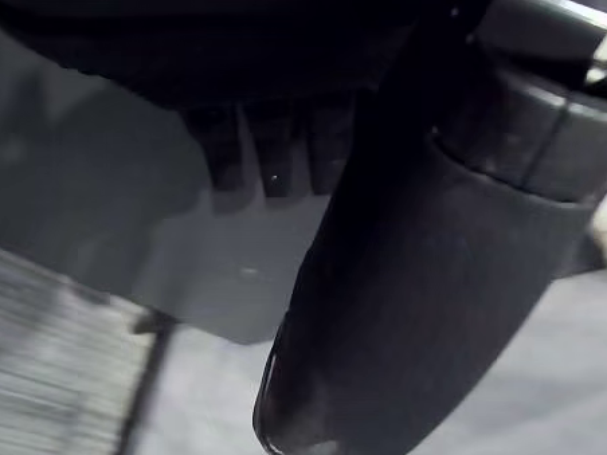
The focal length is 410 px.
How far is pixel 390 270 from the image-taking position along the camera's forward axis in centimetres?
5.2

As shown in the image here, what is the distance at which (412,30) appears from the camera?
0.162 feet

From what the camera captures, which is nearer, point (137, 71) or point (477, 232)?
point (477, 232)

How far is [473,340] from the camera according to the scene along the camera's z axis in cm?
5.6

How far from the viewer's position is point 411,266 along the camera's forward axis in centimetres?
5.1

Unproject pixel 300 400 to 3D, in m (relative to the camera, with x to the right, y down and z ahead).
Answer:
(-0.001, 0.029, 0.070)

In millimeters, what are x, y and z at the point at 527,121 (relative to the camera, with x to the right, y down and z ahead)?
(23, -11, 41)

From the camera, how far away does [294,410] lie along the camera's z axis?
0.235 ft

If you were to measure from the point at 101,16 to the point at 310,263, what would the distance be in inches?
1.83

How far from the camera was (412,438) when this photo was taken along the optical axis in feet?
0.230

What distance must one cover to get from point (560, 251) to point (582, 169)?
1.1 cm

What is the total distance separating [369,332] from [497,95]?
34 mm

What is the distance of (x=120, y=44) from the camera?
6.3 centimetres

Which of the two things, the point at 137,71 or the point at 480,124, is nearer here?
the point at 480,124

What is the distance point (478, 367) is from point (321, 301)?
0.96 inches

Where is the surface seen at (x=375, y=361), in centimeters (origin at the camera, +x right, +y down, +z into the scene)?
(1.1, 2.0, 6.1)

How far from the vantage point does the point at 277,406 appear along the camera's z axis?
0.075m

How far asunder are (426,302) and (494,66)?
0.097ft

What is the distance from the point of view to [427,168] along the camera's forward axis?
0.152 ft
